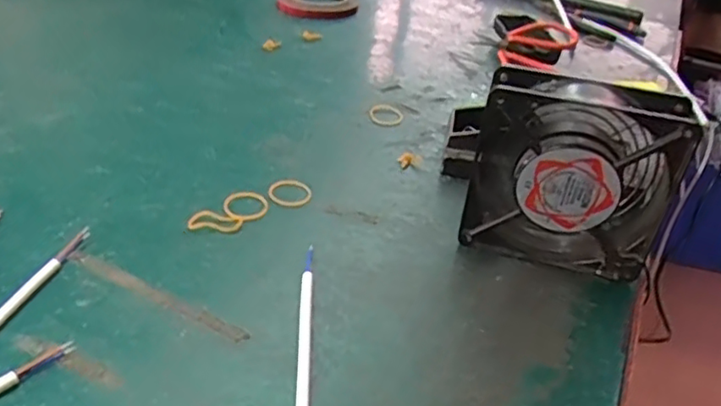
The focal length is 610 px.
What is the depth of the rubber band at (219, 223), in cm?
41.9
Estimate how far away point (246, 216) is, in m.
0.439
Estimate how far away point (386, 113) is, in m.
0.567
